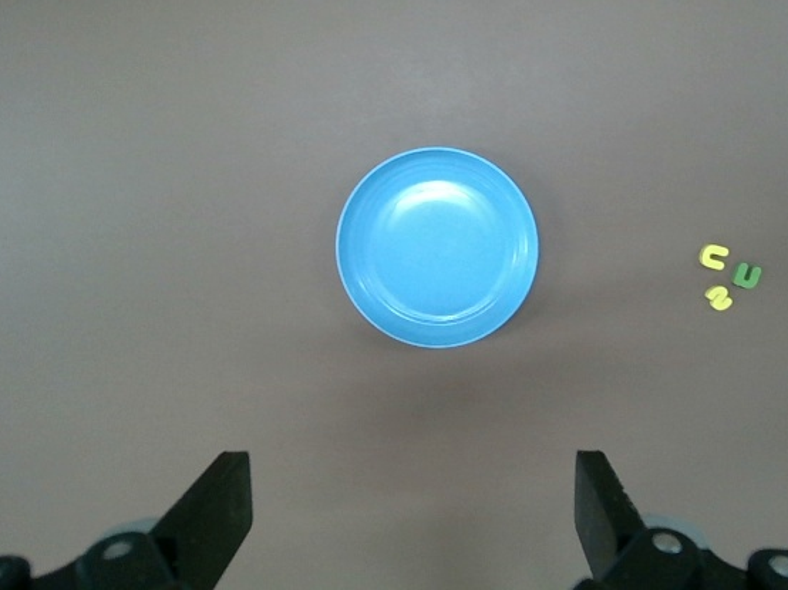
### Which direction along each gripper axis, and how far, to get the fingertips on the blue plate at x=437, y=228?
0.3 centimetres left, 5.5 centimetres up, 40.0 centimetres forward

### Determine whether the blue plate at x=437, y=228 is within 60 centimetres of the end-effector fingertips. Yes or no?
Yes

